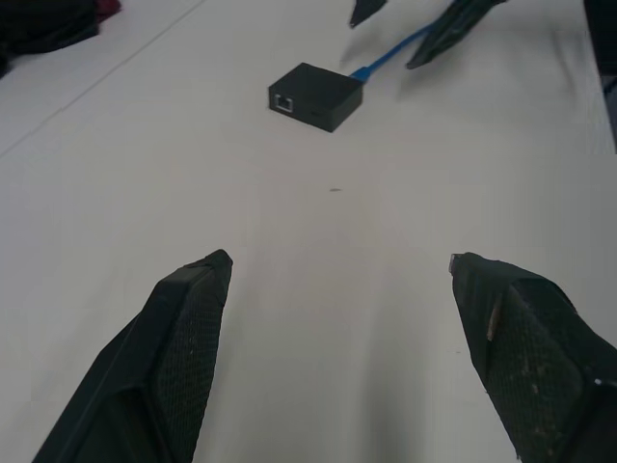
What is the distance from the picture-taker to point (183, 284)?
0.252 ft

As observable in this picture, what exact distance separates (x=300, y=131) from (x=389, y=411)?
0.619 feet

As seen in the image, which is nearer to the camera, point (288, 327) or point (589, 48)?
point (288, 327)

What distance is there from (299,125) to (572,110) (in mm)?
200

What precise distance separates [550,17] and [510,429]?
0.42 meters

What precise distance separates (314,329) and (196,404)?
0.10 meters

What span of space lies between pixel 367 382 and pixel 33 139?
0.940 ft

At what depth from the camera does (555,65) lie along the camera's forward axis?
1.019ft

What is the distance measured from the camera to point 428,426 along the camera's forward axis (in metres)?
0.15

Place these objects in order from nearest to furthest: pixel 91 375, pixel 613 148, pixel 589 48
pixel 91 375 → pixel 613 148 → pixel 589 48

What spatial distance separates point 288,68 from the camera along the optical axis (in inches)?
12.50

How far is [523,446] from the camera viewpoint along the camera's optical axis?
0.07 meters

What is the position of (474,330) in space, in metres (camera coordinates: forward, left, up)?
(0.087, -0.038, -0.022)

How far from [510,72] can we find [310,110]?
0.567 ft

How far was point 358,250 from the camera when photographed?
0.20m

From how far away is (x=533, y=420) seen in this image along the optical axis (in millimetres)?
65

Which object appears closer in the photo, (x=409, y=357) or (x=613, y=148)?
(x=409, y=357)

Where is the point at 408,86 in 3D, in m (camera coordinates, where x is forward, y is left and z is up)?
(0.295, -0.078, 0.115)

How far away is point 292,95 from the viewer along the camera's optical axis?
267mm

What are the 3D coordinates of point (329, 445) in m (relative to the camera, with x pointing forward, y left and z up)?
(0.142, -0.008, -0.080)

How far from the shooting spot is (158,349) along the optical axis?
61 millimetres

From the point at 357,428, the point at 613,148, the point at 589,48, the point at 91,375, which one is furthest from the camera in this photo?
the point at 589,48

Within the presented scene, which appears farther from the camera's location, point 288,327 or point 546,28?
point 546,28
